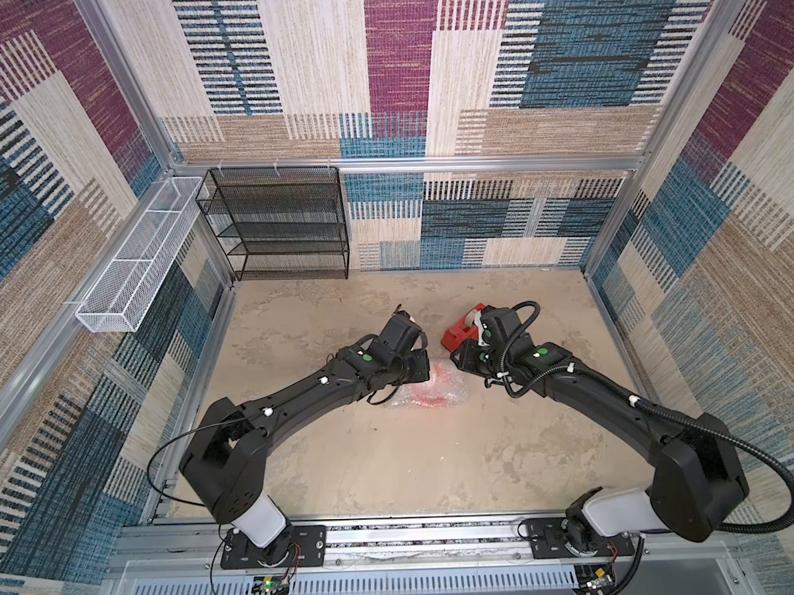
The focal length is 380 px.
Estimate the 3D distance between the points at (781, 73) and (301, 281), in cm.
115.5
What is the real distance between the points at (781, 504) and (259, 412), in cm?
89.6
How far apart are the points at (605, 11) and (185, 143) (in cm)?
95.1
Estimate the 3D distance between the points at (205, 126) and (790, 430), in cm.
130.4
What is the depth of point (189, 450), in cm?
46.9
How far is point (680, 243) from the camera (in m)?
0.867
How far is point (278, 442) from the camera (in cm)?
49.0
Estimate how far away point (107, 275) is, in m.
0.706
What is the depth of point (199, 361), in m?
1.087
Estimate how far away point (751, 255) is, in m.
0.693
